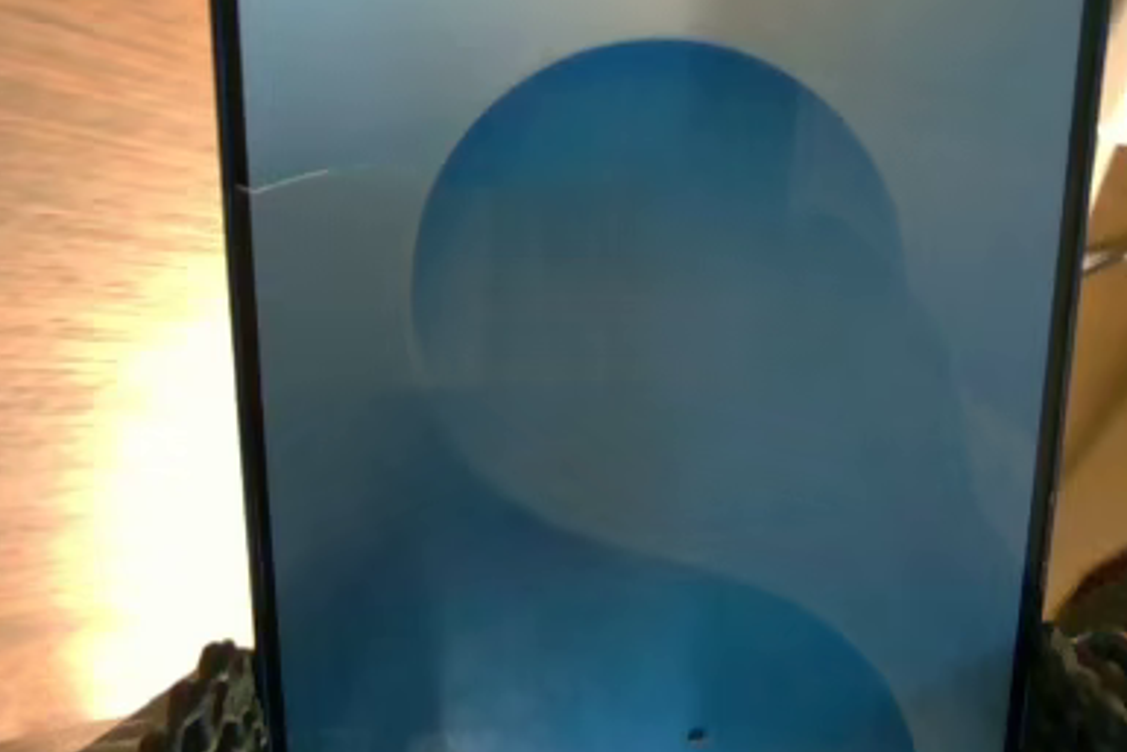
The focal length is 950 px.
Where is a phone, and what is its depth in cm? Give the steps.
Pixel: (660, 83)
Edges: (238, 362), (1064, 362)
Size in pixels = 1064 - 238 = 826 px
Actual size ≈ 7.5 cm
Depth = focal length × actual size / size in pixels = 950 × 7.5 / 826 = 8.6 cm
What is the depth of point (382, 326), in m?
0.08
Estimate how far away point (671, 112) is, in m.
0.08
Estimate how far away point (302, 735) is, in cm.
8.9
